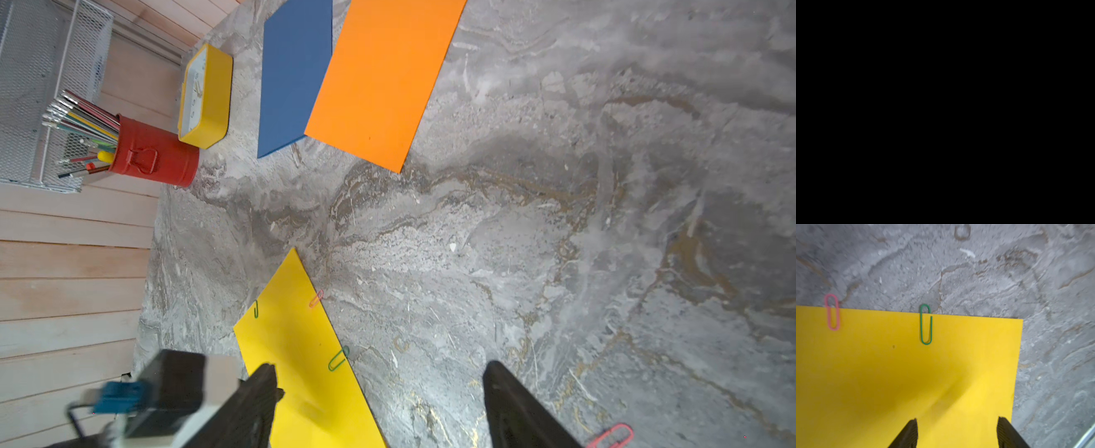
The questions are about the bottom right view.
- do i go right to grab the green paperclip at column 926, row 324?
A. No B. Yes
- A.
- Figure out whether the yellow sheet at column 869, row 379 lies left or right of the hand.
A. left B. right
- A.
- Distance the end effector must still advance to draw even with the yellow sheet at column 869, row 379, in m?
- 0.018 m
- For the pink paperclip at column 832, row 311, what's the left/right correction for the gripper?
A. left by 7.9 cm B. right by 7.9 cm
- A.
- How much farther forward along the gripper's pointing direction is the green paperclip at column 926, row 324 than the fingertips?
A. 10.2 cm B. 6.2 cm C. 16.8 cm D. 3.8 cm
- D.
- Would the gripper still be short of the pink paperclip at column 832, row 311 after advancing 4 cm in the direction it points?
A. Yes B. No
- B.
